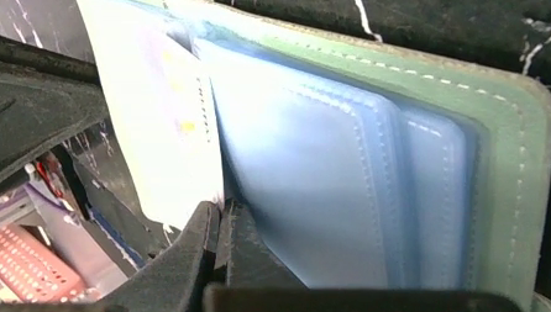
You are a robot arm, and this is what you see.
[request] Tell me the distance from the viewpoint to the spot at column 415, row 278. Use a full sentence.
[reply] The image puts the spot at column 415, row 278 at a depth of 10.7 cm.
[request] camera to the spot at column 447, row 247 distance pls
Use a full sentence.
[reply] The estimated depth of the spot at column 447, row 247 from the camera is 9.6 cm.
[request] If I drew a straight line from the spot at column 242, row 290 to the spot at column 79, row 231, how long would it be? Use a full sentence.
[reply] In the real scene, the spot at column 242, row 290 and the spot at column 79, row 231 are separated by 52.9 cm, point to point.
[request] What depth would a depth sensor at the camera report for the spot at column 242, row 290? Use a full sentence.
[reply] The distance from the camera to the spot at column 242, row 290 is 3.4 cm.
[request] What's the depth of the spot at column 79, row 231 in this frame? Use a full sentence.
[reply] The spot at column 79, row 231 sits 52.3 cm from the camera.
[request] distance camera the spot at column 336, row 215
Use a full sentence.
[reply] The distance from the camera to the spot at column 336, row 215 is 11.6 cm.
[request] Is it the spot at column 51, row 46 or the spot at column 226, row 220 that's farther from the camera? Use a full sentence.
[reply] Comparing the spot at column 226, row 220 and the spot at column 51, row 46, the more distant object is the spot at column 51, row 46.
